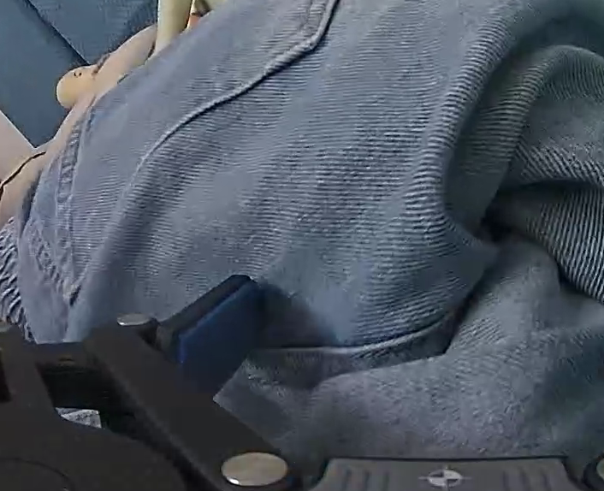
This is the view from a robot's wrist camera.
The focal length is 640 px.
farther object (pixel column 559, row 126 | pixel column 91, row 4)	pixel column 91, row 4
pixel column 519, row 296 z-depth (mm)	105
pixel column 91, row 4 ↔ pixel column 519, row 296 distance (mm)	1182
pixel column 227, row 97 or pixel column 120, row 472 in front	pixel column 120, row 472
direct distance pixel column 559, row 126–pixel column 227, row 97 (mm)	69
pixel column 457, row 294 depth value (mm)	107
